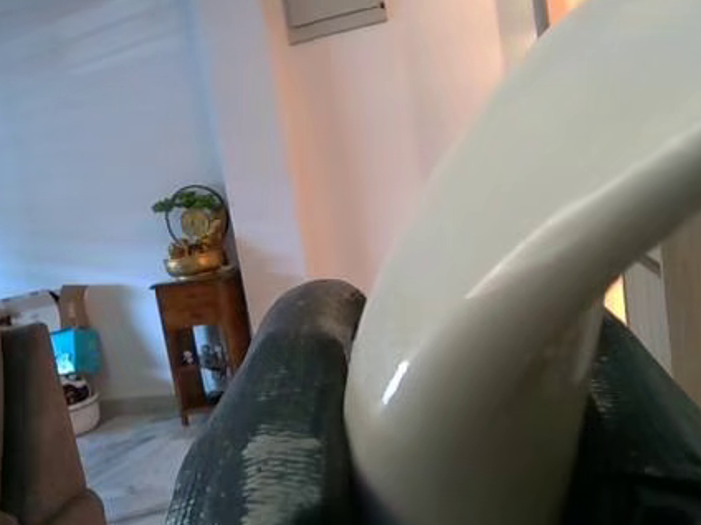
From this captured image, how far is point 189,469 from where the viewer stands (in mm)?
60

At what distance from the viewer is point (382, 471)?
2.25 inches

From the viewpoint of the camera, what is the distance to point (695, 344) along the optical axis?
0.92 meters

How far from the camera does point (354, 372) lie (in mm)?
62

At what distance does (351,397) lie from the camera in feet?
0.20

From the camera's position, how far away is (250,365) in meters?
0.07

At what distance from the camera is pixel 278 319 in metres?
0.08

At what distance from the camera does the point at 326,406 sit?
0.06 meters

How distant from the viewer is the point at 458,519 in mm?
58
